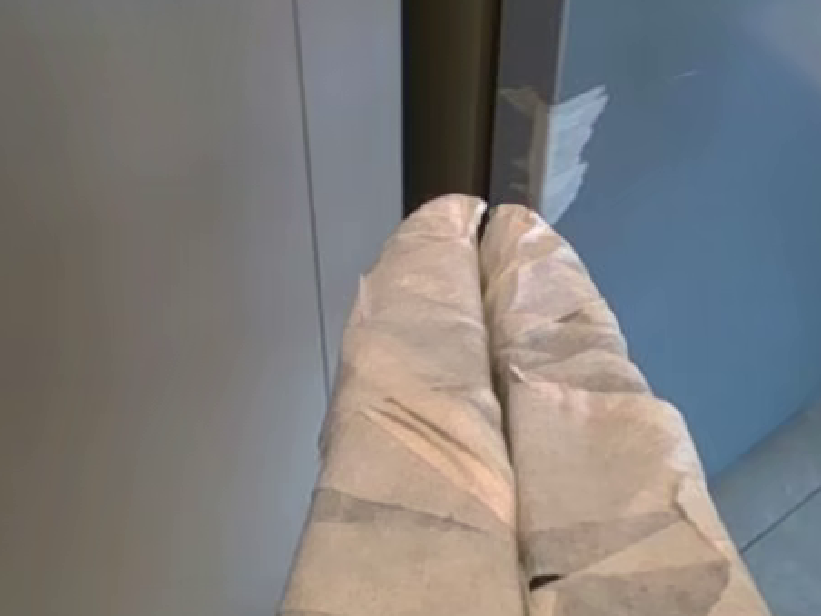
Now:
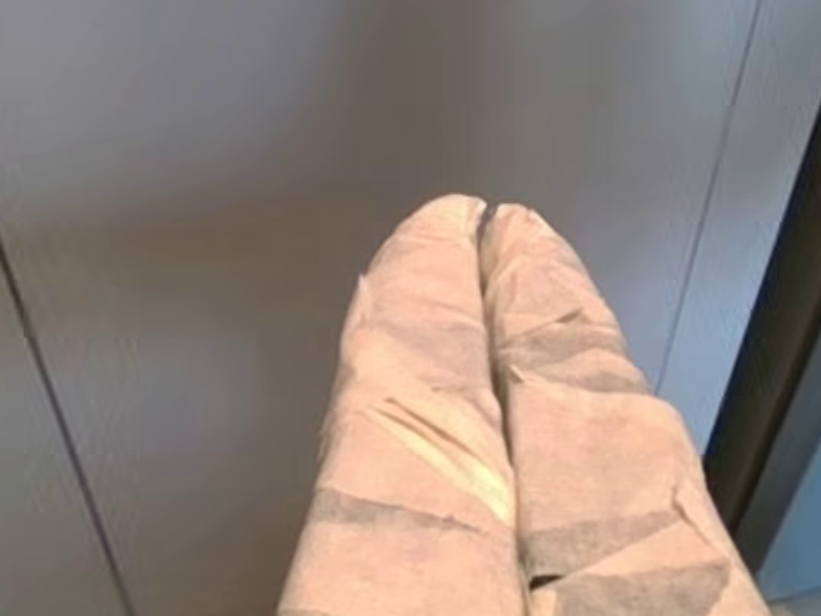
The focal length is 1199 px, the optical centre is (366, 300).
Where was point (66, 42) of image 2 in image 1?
out of view
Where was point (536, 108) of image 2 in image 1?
[96, 278]
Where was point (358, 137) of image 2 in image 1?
out of view
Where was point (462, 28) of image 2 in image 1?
out of view
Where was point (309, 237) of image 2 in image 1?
out of view
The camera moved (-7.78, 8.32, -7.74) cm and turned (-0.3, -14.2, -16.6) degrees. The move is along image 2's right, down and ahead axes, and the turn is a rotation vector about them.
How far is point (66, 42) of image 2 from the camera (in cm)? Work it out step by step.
Same point in image 1: out of view, so can't triangulate
Depth ≈ 59.3 cm
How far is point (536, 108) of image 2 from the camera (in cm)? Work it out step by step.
Same point in image 1: (96, 278)
Lens distortion: small
With the camera's turn undone = (96, 278) rotated by (0.3, 14.2, 16.6) degrees = (411, 240)
Parallax in y = 240 − 108 = 132 px
Pixels from centre = 240 − 300 = -60 px
Depth = (focal length × move down − pixels from centre × move ahead) / parallax = (1199 × 8.32 − (-60) × (-7.74)) / 132 = (9975.68 − 464.4) / 132 = 9511.28 / 132 = 72.1 cm
